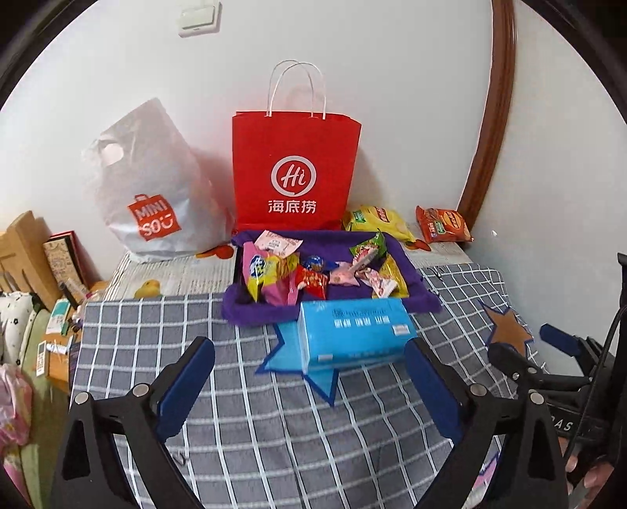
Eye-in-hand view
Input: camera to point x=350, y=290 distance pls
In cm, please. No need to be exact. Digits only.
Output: 42
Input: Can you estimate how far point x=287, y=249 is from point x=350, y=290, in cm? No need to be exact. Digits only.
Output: 13
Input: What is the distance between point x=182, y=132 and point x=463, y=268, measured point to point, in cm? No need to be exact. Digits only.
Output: 73
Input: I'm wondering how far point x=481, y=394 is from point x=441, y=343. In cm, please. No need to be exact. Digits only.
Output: 35
